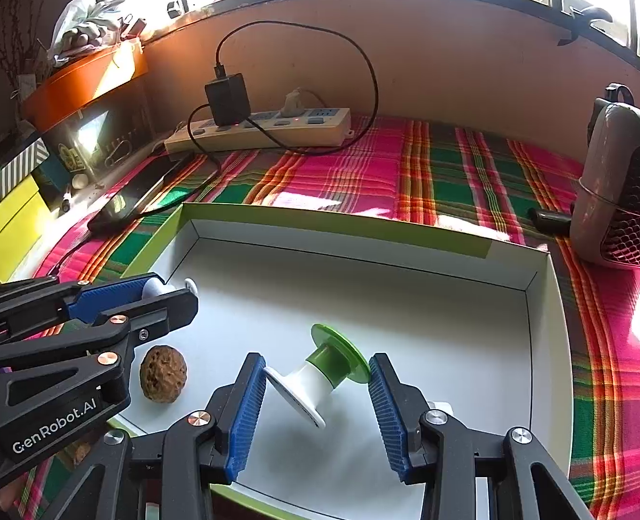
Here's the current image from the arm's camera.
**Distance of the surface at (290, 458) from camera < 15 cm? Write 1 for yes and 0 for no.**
1

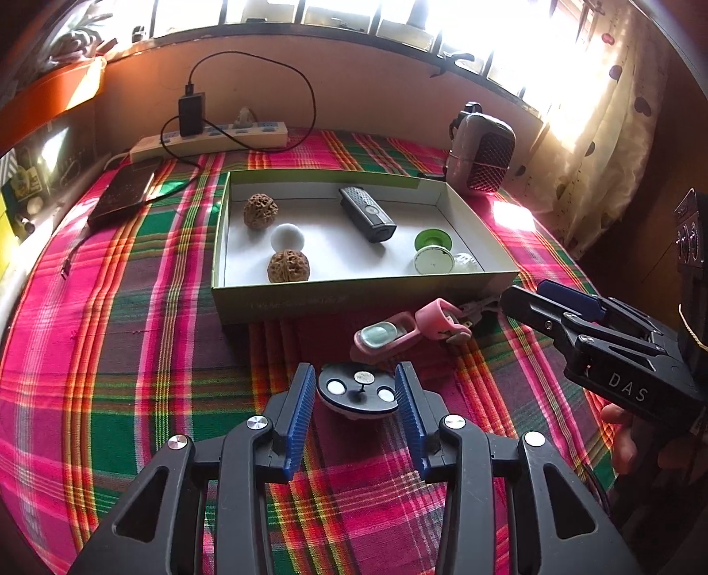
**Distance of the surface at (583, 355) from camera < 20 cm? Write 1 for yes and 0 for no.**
1

